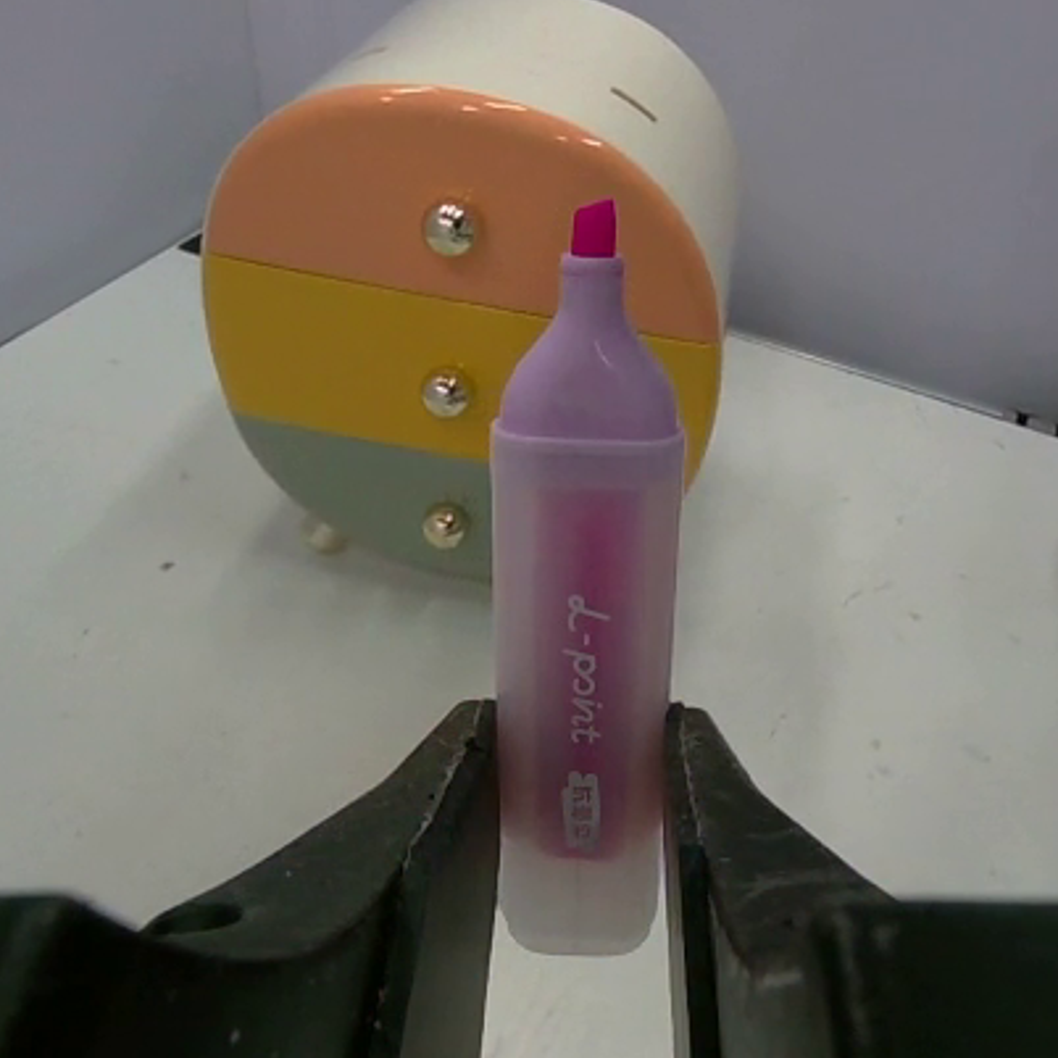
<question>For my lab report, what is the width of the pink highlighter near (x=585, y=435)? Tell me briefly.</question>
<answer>Maybe 2.3 cm.</answer>
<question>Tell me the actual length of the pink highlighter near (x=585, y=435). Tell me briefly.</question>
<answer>10.1 cm or so.</answer>
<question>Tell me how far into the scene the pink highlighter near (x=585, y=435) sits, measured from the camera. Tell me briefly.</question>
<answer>That's 12.0 cm.</answer>
